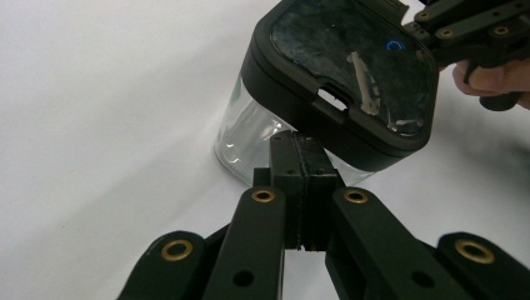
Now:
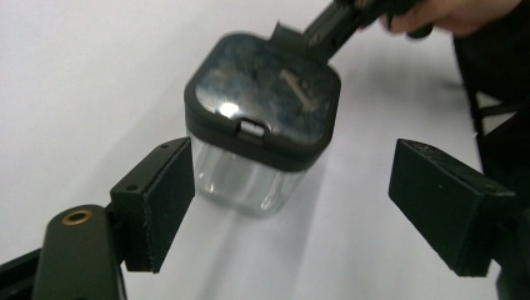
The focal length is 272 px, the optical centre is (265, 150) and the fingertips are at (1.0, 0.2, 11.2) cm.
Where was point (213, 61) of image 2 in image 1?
[294, 5]
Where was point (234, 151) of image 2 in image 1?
[292, 124]
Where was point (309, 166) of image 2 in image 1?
[382, 169]
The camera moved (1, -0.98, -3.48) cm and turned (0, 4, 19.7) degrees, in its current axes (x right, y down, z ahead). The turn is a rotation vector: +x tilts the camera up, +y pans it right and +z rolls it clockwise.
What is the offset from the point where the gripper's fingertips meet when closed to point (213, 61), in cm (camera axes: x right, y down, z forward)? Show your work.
Match in image 1: (294, 5)
Lens distortion: small
Without the rotation = (294, 5) rotated by (0, -4, -19.7) degrees = (225, 7)
Parallax in y = 7 − 61 = -54 px
Pixels from centre = 7 − 150 = -143 px
Depth = (focal length × move down − pixels from centre × move ahead) / parallax = (272 × (-0.98) − (-143) × (-3.48)) / (-54) = (-266.56 − 497.64) / (-54) = -764.2 / (-54) = 14.2 cm
Right of the camera = (x − centre x) × depth / focal length = (213 − 265) × 14.2 / 272 = -2.7 cm
Down from the camera = (y − centre y) × depth / focal length = (61 − 150) × 14.2 / 272 = -4.6 cm
From the fingertips = (right, down, depth) − fingertips = (-2.7, -4.6, 14.2) − (1.0, 0.2, 11.2) = (-3.7, -4.8, 3.0) cm
Between the fingers? no
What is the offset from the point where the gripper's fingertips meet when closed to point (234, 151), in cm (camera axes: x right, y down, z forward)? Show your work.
Match in image 1: (292, 124)
Lens distortion: small
Without the rotation = (292, 124) rotated by (0, -4, -19.7) degrees = (263, 120)
Parallax in y = 120 − 151 = -31 px
Pixels from centre = 120 − 150 = -30 px
Depth = (focal length × move down − pixels from centre × move ahead) / parallax = (272 × (-0.98) − (-30) × (-3.48)) / (-31) = (-266.56 − 104.4) / (-31) = -370.96 / (-31) = 12.0 cm
Right of the camera = (x − centre x) × depth / focal length = (234 − 265) × 12.0 / 272 = -1.4 cm
Down from the camera = (y − centre y) × depth / focal length = (151 − 150) × 12.0 / 272 = 0.0 cm
From the fingertips = (right, down, depth) − fingertips = (-1.4, 0.0, 12.0) − (1.0, 0.2, 11.2) = (-2.4, -0.2, 0.8) cm
Between the fingers? maybe
